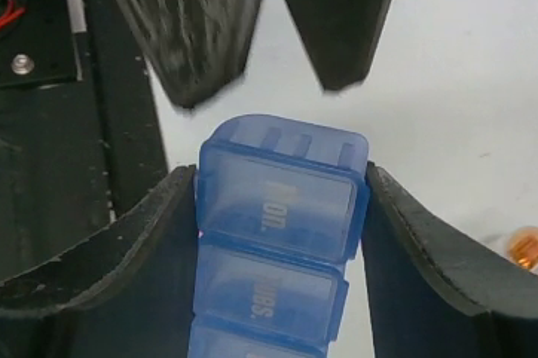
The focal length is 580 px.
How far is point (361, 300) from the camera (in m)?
0.38
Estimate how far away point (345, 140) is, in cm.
14.1
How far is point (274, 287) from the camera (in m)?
0.14
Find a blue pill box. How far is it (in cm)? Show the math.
Position in the image: (283, 186)
Endpoints: (269, 248), (295, 122)
Size in the image = √((295 − 269)² + (248 − 122)²) = 129 px
Physical size ≈ 3.1 cm
Depth = focal length × physical size ÷ size in the image = 580 × 3.1 ÷ 129 = 13.9 cm
